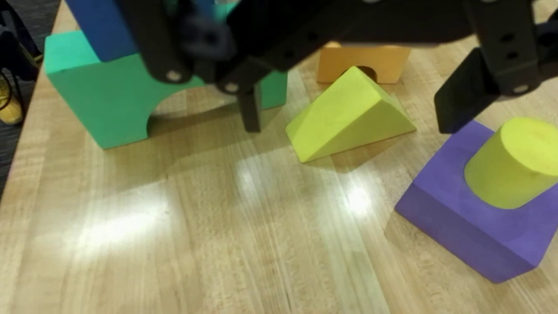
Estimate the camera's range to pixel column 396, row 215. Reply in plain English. Somewhere near 222 mm.
